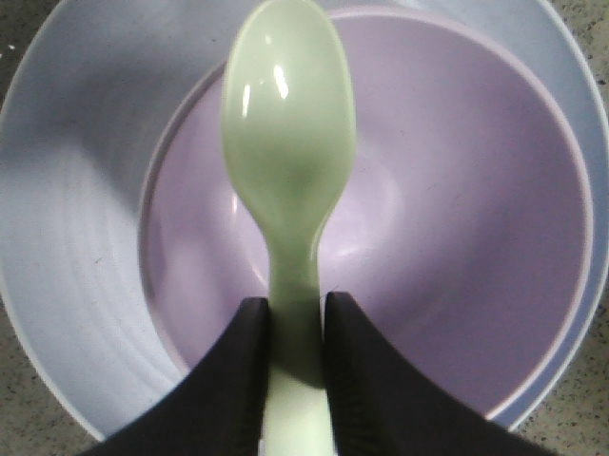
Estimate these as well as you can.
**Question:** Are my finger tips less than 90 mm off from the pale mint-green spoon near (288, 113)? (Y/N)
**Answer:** Y

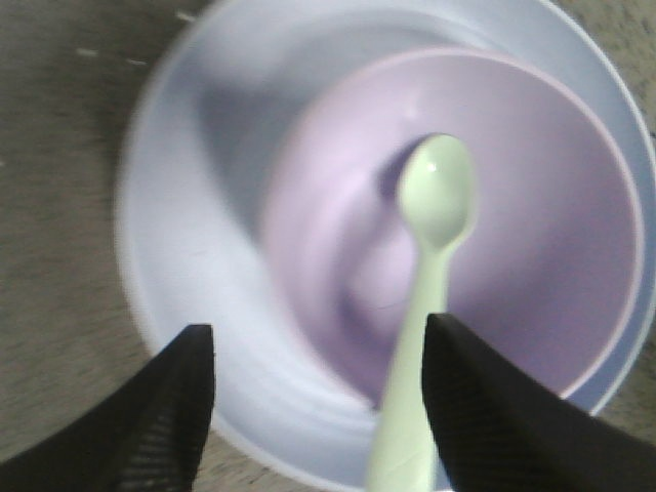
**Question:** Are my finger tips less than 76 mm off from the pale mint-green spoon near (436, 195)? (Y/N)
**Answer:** N

